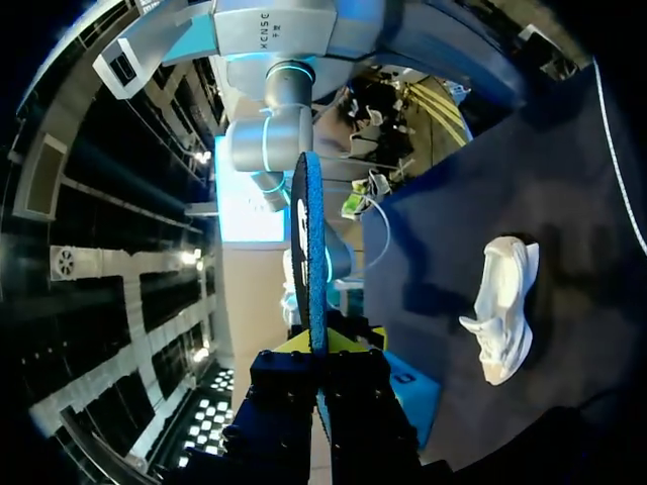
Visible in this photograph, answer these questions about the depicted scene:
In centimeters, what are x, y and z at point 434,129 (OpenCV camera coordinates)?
(96.4, -101.2, 144.6)

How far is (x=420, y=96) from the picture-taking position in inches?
60.08

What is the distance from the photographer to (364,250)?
3.715 ft

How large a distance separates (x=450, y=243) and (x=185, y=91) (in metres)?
6.079

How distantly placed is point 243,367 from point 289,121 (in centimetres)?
279.4

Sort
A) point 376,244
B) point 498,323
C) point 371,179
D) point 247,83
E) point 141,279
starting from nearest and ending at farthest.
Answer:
1. point 498,323
2. point 247,83
3. point 376,244
4. point 371,179
5. point 141,279

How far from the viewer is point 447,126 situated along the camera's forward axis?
1279mm

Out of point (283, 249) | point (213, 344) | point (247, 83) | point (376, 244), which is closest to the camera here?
point (247, 83)

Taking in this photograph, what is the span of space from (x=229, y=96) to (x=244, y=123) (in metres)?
3.326

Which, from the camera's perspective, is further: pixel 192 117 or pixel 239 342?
pixel 192 117

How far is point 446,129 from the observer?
1.297m

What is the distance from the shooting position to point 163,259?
407.6 cm

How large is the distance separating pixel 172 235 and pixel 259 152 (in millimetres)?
5450

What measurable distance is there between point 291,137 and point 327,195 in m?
1.910

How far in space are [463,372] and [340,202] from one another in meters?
2.062

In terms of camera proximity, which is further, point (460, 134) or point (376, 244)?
point (460, 134)

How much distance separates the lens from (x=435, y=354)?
511 mm

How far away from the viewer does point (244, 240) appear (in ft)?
6.899

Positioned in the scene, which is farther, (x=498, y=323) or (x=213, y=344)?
(x=213, y=344)

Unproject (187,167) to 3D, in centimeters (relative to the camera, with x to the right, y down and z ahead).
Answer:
(-370.0, -222.1, 474.9)

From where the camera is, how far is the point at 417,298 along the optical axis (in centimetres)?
64.6

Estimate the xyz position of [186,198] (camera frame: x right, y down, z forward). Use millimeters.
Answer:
(-3708, -1350, 4911)

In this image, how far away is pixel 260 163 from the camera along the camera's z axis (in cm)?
38.8
